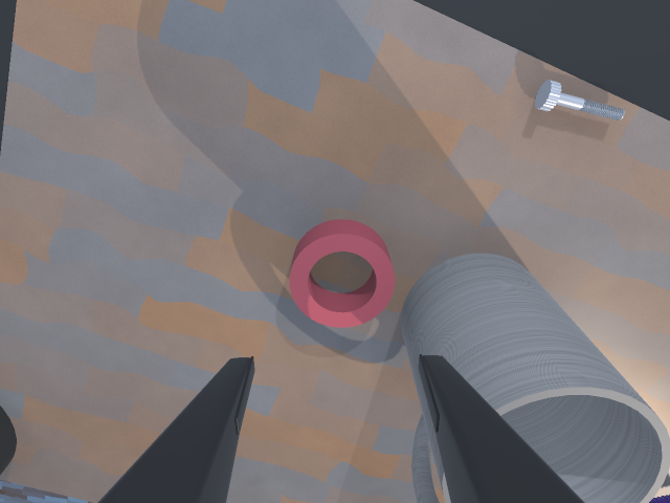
The mug at (527, 366) appears at a camera distance of 6 in.
The camera is separated from the bolt at (554, 96) by 7 in.
The surface at (589, 438) sits 7 in from the camera.
